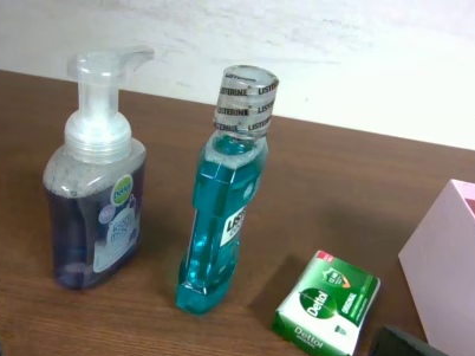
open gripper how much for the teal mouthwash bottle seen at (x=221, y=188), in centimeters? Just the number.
3.7
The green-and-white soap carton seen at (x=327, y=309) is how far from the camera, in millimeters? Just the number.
278
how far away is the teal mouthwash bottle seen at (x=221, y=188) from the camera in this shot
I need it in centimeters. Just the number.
21.6
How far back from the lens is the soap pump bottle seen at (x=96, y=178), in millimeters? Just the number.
237
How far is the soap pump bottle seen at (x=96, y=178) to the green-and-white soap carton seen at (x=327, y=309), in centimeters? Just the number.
18.7
